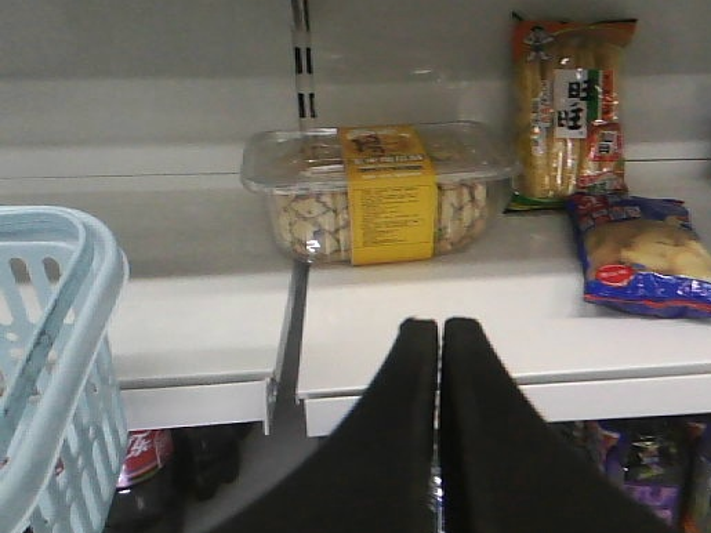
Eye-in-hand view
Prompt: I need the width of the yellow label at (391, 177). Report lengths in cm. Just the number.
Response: 7

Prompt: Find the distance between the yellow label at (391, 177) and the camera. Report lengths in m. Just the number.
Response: 0.56

